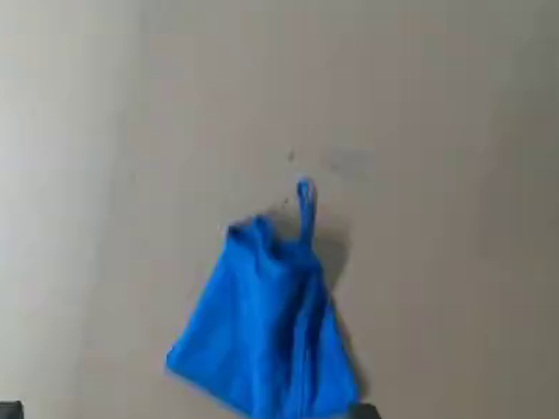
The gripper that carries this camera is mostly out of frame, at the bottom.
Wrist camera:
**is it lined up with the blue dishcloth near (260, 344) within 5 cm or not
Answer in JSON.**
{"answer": false}

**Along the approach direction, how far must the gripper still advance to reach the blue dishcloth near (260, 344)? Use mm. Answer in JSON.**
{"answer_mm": 260}

